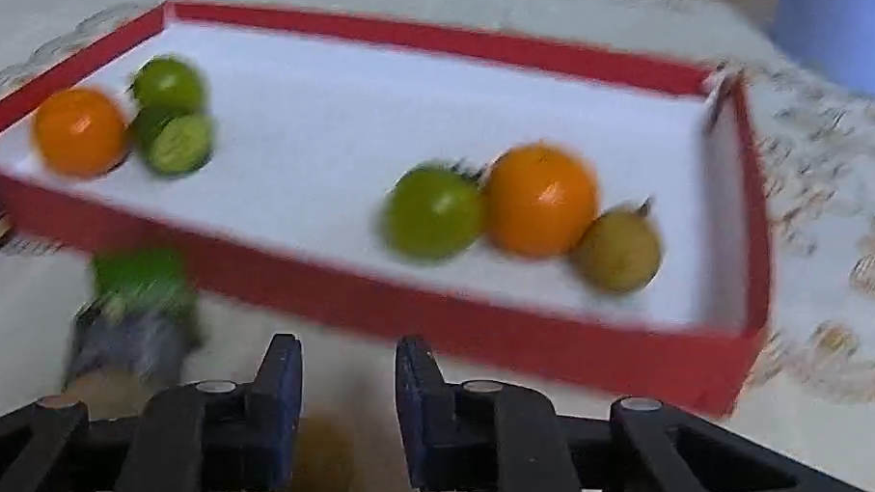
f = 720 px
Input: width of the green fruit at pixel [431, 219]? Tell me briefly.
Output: About 3.4 cm.
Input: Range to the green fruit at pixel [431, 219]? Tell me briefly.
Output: Roughly 23.4 cm from the viewpoint.
